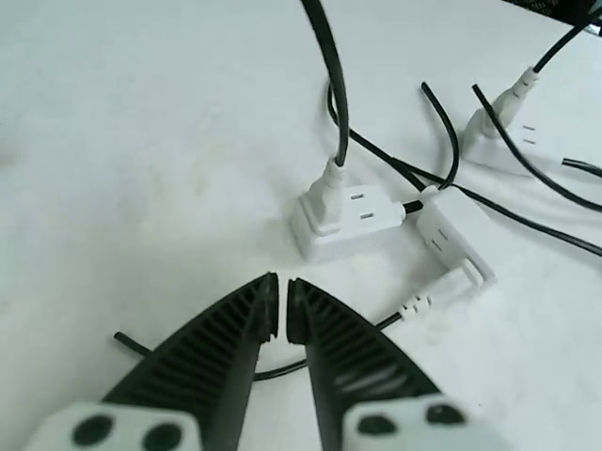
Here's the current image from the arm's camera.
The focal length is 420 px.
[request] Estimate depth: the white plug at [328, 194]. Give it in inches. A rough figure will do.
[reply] About 7 inches
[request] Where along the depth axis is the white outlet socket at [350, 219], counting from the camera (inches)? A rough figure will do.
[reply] About 8 inches
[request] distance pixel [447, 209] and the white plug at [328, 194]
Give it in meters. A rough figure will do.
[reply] About 0.06 meters
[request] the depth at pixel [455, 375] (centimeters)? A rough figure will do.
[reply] About 19 centimeters
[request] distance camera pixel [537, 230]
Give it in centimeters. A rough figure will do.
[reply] About 24 centimeters
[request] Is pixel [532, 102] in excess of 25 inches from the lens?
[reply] Nope
